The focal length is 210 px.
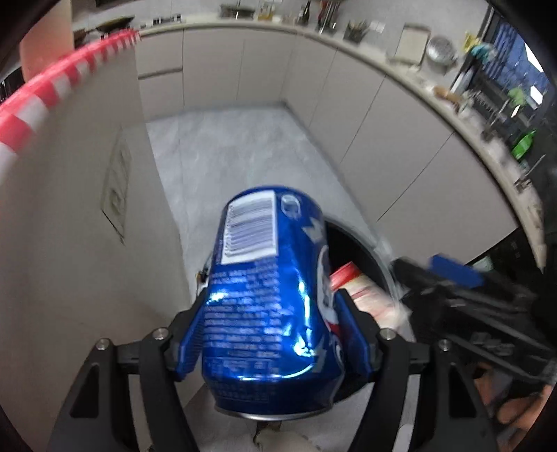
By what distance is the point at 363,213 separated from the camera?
1178 mm

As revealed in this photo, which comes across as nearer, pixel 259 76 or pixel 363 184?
pixel 363 184

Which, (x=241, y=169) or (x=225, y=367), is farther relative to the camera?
(x=241, y=169)

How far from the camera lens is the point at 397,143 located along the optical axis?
0.796 meters

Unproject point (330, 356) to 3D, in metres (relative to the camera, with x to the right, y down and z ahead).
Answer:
(0.022, 0.044, 0.067)

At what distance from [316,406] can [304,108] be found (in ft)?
5.575

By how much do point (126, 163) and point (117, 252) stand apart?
175 mm

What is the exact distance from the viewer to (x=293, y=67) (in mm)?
1275

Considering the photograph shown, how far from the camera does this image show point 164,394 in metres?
0.043

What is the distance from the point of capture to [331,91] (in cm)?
105.4

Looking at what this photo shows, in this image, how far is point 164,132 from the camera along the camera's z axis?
128.2 centimetres

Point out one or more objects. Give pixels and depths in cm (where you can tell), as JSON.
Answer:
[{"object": "dented blue soda can", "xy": [268, 306], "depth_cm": 7.4}, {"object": "black round trash bin", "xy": [348, 243]}]

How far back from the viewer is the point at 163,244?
52.7cm

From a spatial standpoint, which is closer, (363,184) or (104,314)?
(104,314)

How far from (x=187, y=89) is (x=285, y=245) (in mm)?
1725

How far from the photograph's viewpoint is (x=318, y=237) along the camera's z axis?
0.307 ft

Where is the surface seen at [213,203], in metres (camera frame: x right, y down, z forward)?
(-0.298, -0.172, 1.056)

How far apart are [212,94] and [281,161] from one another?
83.0 centimetres
